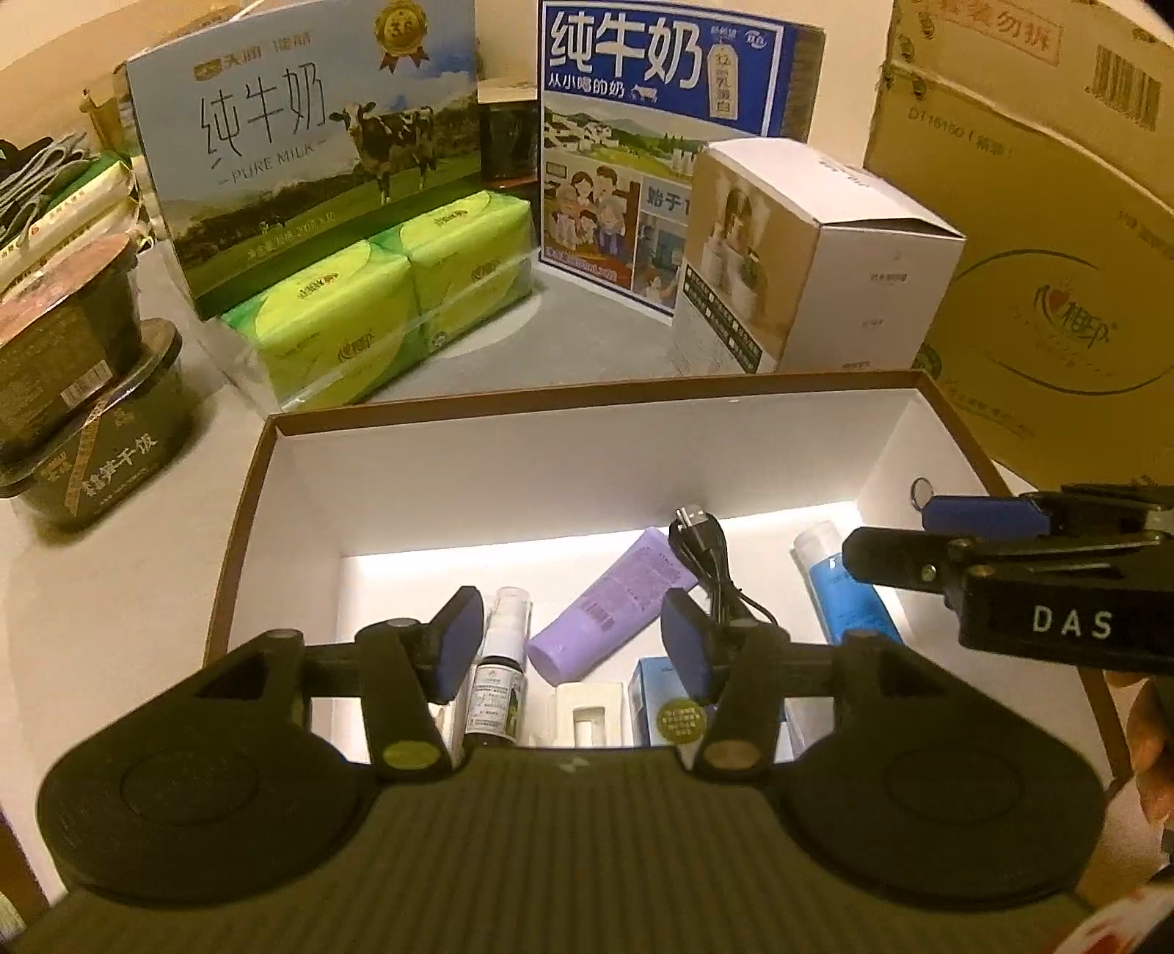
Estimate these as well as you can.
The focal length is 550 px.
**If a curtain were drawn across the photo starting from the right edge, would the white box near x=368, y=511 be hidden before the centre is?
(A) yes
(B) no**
B

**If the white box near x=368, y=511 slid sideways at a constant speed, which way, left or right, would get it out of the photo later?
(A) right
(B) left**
A

